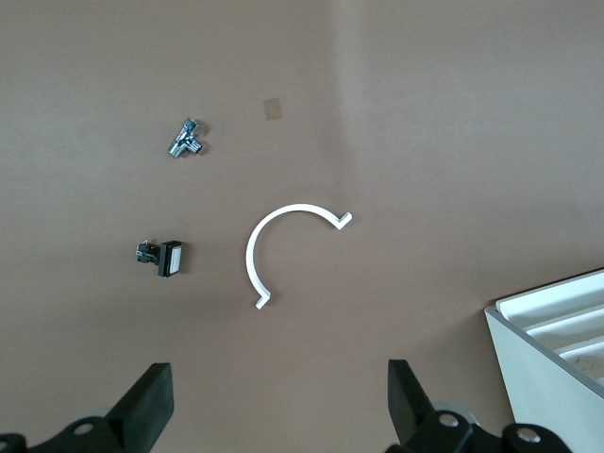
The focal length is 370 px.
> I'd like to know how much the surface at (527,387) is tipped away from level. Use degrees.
89
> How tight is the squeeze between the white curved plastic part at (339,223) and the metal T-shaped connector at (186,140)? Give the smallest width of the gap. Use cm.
13.6
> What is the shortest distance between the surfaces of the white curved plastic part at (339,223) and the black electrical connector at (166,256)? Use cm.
9.6
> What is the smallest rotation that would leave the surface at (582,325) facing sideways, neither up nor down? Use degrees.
15
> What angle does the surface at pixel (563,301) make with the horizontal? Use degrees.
10
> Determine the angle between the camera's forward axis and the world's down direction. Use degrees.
8
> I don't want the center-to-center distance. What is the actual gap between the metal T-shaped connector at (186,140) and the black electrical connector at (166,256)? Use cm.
12.3
